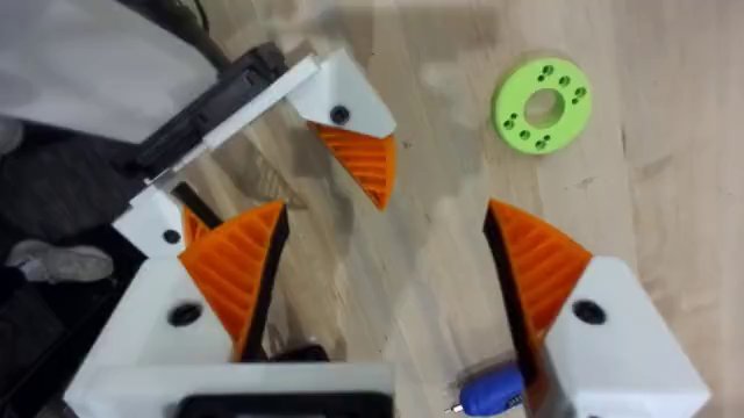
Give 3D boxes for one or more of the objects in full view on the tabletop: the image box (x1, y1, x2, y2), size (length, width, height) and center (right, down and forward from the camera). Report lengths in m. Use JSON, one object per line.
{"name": "green ring", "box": [492, 58, 592, 154], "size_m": [0.087, 0.087, 0.021], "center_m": [0.159, -0.098, 0.401]}

